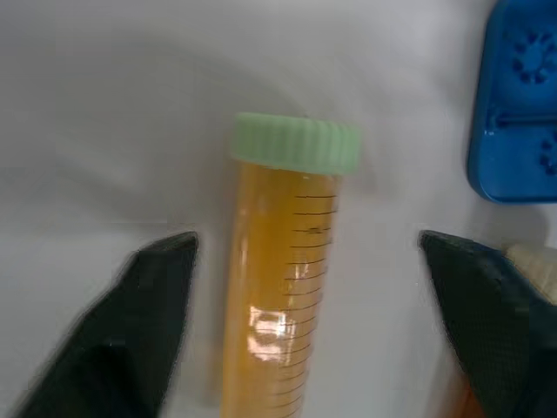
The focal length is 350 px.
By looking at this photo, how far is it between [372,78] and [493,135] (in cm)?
4.8

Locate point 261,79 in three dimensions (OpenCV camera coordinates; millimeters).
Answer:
(-6, -42, 110)

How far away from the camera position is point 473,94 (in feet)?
0.421

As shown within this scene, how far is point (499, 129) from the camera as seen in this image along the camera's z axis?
0.121m

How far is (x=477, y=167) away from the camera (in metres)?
0.126

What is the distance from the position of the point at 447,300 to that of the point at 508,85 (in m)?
0.081

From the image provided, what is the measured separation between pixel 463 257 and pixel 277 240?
4.8 centimetres

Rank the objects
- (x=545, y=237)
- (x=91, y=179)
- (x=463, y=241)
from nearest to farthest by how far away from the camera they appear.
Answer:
(x=463, y=241) → (x=91, y=179) → (x=545, y=237)

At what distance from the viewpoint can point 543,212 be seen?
0.476 feet

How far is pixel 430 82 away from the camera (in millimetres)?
123

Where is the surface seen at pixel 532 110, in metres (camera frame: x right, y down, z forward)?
(0.089, -0.036, 0.119)

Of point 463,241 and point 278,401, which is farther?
point 278,401

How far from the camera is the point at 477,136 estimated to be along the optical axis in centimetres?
12.4

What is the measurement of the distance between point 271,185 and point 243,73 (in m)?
0.039

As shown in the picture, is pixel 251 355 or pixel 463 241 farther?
pixel 251 355

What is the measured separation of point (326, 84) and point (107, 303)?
0.303 feet

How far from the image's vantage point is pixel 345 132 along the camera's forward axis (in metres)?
0.095

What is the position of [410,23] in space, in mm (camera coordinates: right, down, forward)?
(45, -64, 116)

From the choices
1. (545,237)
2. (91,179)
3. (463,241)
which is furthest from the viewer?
(545,237)

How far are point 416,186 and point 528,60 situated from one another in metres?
0.055

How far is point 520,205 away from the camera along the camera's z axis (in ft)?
0.425

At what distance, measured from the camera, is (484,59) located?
11.6cm

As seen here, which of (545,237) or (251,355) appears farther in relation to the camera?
(545,237)
